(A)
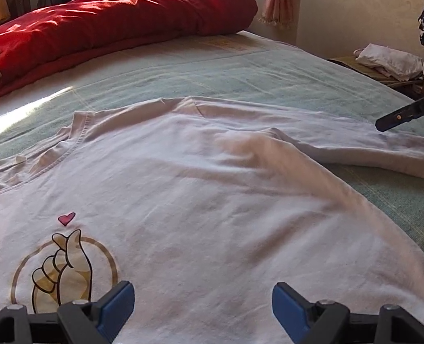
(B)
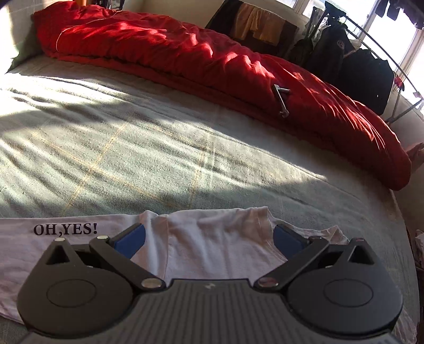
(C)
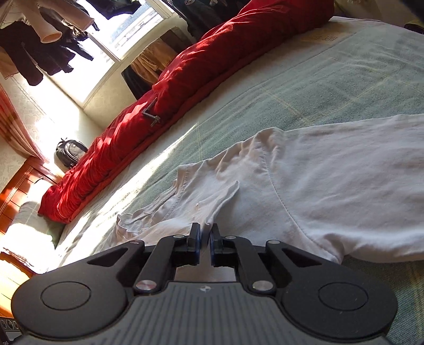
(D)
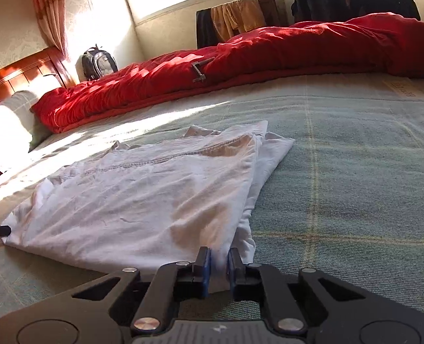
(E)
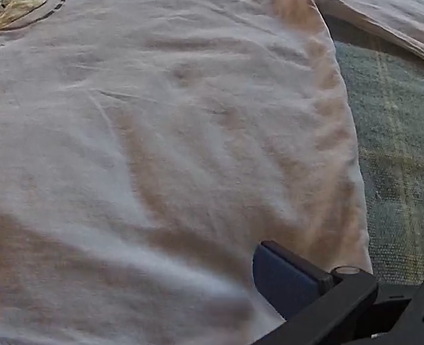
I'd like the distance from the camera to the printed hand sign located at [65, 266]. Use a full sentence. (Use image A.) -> The z-distance from the camera to the printed hand sign located at [65, 266] is 0.181 meters.
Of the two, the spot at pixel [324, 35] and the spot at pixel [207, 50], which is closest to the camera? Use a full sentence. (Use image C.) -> Of the spot at pixel [324, 35] and the spot at pixel [207, 50], the one in front from the camera's view is the spot at pixel [324, 35].
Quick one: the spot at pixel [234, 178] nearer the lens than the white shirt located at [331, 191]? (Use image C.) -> nope
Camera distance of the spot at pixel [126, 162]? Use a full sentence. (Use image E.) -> Relative to the camera, the spot at pixel [126, 162] sits at a depth of 0.193 meters.
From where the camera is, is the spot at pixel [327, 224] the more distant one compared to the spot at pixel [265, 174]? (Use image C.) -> nope
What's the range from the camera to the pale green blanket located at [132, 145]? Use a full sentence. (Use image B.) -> The pale green blanket located at [132, 145] appears at a camera distance of 0.316 meters.
